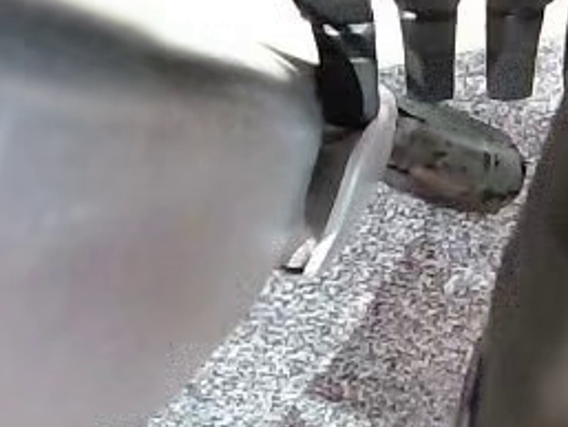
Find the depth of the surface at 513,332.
10.0 cm
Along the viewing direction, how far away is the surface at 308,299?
55.5 cm
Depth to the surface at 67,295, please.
10.7 cm
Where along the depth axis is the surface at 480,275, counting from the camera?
52.2 cm
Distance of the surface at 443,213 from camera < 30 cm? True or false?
false
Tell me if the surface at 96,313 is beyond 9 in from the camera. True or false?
false
